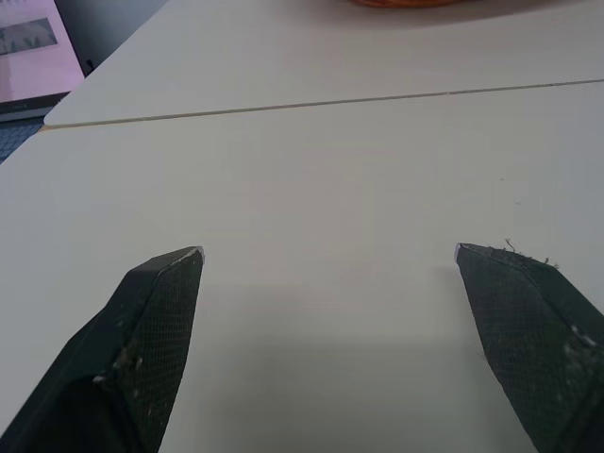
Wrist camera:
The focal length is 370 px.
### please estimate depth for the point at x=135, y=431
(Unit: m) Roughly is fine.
Approximately 0.06 metres.

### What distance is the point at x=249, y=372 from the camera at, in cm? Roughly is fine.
Approximately 8 centimetres.

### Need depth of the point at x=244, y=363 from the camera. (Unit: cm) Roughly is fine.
Approximately 9 centimetres.

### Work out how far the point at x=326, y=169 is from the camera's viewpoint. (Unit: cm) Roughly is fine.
Approximately 16 centimetres.

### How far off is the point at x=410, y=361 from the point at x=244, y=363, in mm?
Approximately 41 millimetres.

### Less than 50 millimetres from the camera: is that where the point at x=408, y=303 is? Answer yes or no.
No.

